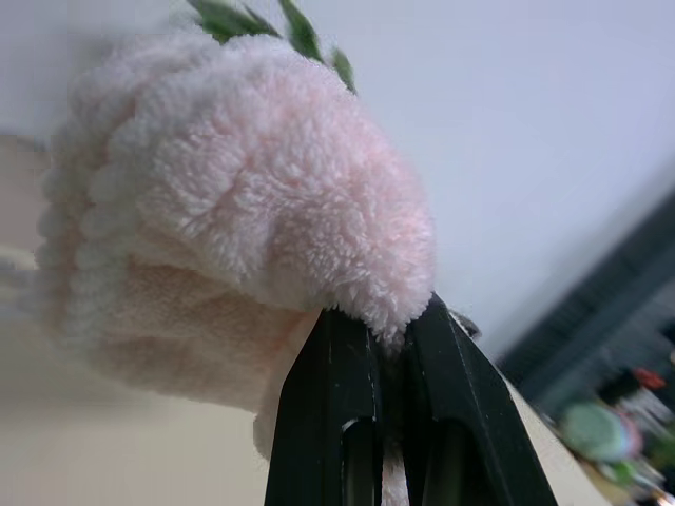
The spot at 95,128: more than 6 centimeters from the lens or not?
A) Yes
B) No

A) Yes

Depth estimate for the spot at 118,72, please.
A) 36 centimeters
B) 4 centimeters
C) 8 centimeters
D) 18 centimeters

C) 8 centimeters

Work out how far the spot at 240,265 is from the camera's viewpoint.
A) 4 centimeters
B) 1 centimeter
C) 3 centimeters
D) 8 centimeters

D) 8 centimeters

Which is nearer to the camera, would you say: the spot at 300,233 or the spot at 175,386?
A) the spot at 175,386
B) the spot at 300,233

B) the spot at 300,233

